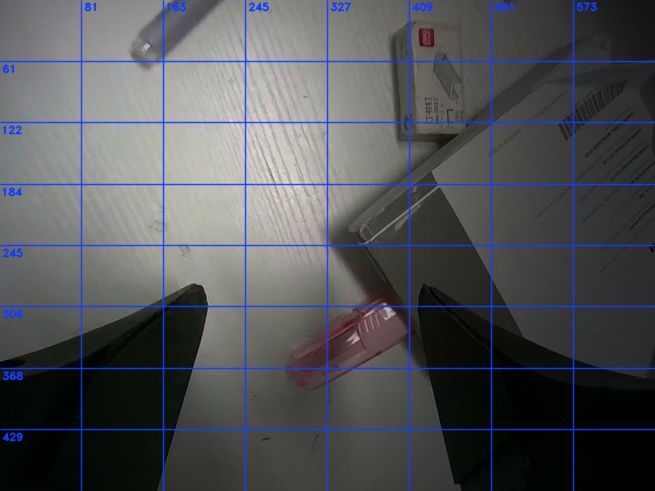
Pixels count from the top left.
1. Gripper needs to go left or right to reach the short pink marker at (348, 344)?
The short pink marker at (348, 344)? right.
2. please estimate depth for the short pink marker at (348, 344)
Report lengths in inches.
It's 8 inches away.
